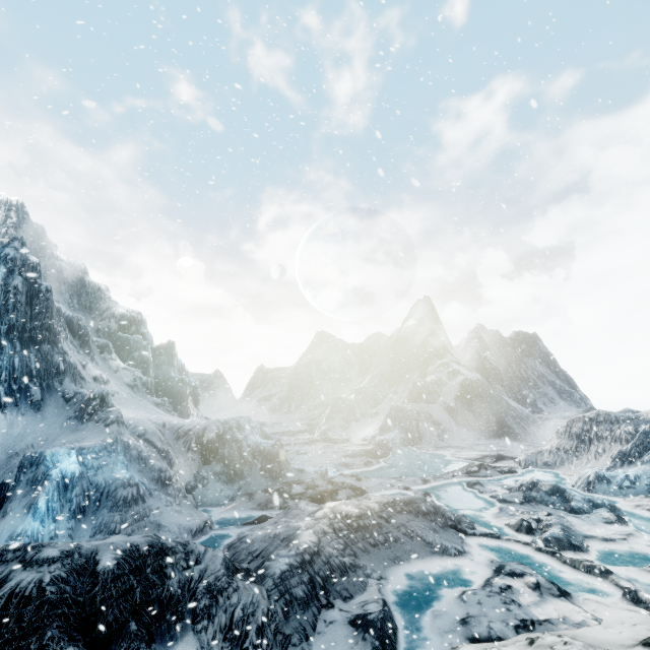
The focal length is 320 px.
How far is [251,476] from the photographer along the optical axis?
24.5 metres

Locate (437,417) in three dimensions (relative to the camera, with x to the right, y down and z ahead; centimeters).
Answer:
(1842, 1525, 5334)

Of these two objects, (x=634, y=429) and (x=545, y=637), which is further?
(x=634, y=429)

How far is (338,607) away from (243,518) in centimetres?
1060

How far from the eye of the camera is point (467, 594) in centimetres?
1057

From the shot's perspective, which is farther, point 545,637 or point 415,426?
point 415,426

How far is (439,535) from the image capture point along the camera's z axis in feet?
48.4

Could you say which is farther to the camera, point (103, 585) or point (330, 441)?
point (330, 441)

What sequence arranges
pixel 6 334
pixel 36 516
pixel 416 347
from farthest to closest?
1. pixel 416 347
2. pixel 6 334
3. pixel 36 516

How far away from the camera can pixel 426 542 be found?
1409 cm

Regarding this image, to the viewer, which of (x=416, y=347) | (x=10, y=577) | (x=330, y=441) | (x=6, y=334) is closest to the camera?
(x=10, y=577)

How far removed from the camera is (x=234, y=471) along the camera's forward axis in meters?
23.9

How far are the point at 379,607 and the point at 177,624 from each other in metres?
5.66

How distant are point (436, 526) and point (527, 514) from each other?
604cm

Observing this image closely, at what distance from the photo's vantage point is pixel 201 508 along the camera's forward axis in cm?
2052

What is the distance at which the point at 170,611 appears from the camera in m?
8.16

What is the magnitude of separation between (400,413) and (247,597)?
46.7 metres

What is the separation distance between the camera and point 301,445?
4662 centimetres

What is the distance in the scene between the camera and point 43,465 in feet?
49.0

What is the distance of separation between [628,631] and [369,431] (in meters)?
47.4

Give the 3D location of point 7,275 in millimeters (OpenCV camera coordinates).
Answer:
(-23224, -3604, 23781)

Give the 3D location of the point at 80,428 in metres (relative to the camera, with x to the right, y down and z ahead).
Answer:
(-15.37, 6.49, 20.45)

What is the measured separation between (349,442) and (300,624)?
42.9 m
